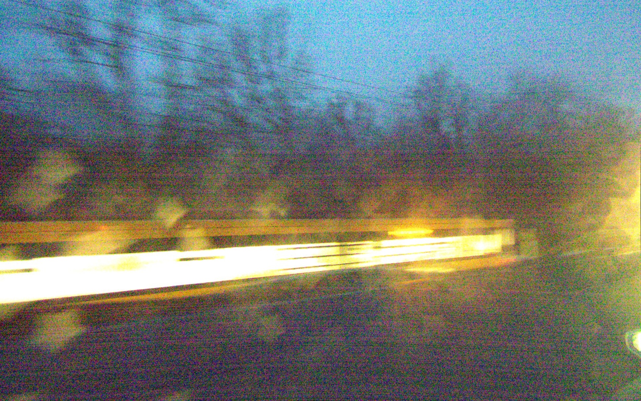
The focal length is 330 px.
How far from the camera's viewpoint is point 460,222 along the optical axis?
17.1 meters

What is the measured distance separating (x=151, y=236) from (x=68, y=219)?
6.77 feet

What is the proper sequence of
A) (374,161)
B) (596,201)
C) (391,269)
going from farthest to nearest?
(374,161) > (596,201) > (391,269)

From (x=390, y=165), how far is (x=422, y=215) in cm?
1517

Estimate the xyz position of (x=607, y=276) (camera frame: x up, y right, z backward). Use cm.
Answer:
(-150, 601, -695)

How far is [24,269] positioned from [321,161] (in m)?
21.1

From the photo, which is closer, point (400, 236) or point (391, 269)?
point (391, 269)

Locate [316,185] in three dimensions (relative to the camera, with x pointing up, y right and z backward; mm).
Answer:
(1500, -527, -29079)

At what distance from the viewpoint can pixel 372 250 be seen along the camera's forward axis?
1160 centimetres

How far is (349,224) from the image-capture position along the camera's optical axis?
44.5ft

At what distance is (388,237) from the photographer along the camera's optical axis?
1458 centimetres

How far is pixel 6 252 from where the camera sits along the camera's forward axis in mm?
8297

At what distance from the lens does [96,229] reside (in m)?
9.15

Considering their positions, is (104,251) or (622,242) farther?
(622,242)

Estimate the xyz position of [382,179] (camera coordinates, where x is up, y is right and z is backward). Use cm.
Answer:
(238, 618, -3436)

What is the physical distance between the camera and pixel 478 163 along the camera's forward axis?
40784 millimetres

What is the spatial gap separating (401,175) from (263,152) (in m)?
13.6

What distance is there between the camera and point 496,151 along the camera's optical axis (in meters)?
41.3

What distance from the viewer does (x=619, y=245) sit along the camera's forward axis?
41.2 ft

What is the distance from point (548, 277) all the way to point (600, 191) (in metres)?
19.7

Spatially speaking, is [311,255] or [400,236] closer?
[311,255]

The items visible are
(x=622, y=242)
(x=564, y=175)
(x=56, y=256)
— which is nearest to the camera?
(x=56, y=256)

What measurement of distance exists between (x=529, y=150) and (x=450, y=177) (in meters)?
13.5
